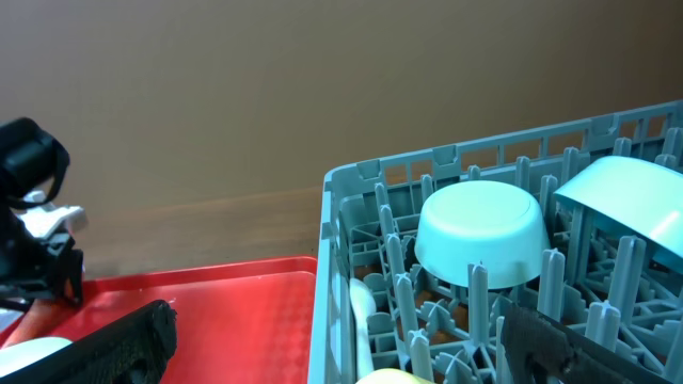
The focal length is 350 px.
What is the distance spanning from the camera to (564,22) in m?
0.498

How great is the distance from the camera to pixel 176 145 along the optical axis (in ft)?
2.155

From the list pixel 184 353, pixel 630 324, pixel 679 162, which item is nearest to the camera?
pixel 630 324

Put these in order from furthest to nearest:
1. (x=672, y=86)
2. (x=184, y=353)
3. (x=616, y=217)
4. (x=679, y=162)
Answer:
(x=672, y=86)
(x=679, y=162)
(x=184, y=353)
(x=616, y=217)

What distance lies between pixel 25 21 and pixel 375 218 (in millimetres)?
682

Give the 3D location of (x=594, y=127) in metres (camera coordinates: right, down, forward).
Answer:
(0.302, -0.075, 0.404)

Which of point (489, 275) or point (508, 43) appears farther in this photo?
point (508, 43)

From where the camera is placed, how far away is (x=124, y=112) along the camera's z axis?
0.640 m

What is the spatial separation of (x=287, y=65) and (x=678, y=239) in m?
0.519

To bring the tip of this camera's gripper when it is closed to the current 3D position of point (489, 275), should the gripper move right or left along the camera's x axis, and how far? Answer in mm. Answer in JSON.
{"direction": "right", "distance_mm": 120}

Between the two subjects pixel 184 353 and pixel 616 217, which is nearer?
pixel 616 217

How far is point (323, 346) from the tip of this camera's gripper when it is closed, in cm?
10.9

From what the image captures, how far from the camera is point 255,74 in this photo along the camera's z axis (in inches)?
22.87

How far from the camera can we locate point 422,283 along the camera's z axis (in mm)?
331

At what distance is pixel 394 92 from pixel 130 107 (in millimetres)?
478

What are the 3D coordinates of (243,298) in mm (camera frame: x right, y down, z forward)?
(-110, 125, 401)

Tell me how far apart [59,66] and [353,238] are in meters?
0.620

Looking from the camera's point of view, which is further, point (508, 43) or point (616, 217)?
point (508, 43)

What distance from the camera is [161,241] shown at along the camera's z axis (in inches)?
22.85

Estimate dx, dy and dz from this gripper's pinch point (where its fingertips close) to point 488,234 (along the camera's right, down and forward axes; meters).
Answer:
(0.117, -0.001, 0.175)

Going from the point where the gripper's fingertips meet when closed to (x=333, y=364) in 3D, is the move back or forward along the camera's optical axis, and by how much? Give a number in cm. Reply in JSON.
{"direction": "forward", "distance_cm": 10.0}

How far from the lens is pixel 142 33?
1.880 feet

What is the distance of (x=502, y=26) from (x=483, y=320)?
0.446 metres

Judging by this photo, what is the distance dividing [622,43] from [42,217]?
810mm

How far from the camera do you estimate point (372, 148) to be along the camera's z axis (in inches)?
24.22

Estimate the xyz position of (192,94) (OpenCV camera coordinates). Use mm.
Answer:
(-257, -170, 609)

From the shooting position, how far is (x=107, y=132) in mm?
662
